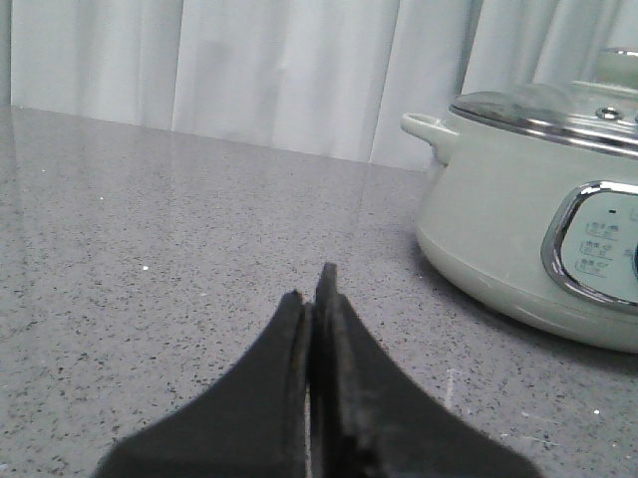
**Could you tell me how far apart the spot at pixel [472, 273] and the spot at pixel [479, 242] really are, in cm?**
2.3 cm.

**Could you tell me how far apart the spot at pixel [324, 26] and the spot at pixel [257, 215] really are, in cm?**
36.9 cm.

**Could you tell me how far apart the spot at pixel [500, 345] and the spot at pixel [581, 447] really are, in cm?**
8.4 cm.

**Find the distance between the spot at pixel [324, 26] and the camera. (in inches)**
28.1 in.

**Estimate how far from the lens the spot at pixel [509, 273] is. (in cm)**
31.7 cm.

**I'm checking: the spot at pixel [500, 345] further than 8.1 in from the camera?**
Yes.

